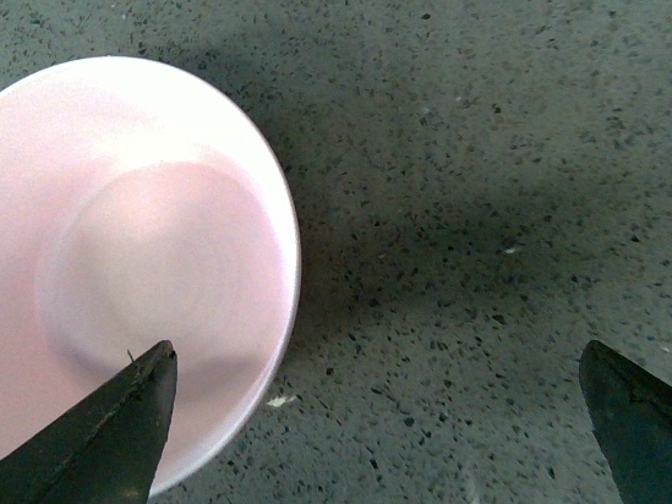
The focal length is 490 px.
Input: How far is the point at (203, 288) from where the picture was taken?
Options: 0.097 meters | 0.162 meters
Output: 0.162 meters
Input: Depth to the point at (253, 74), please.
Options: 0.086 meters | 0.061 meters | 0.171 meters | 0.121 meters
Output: 0.171 meters
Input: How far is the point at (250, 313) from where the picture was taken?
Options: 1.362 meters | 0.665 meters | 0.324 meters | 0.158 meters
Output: 0.158 meters
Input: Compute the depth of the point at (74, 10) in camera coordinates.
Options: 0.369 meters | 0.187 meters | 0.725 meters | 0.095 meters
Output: 0.187 meters
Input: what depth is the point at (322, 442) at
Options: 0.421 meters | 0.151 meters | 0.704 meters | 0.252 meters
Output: 0.151 meters
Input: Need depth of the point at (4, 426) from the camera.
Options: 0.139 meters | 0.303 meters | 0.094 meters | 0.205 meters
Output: 0.139 meters
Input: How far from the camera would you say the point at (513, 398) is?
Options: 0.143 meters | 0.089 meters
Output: 0.143 meters
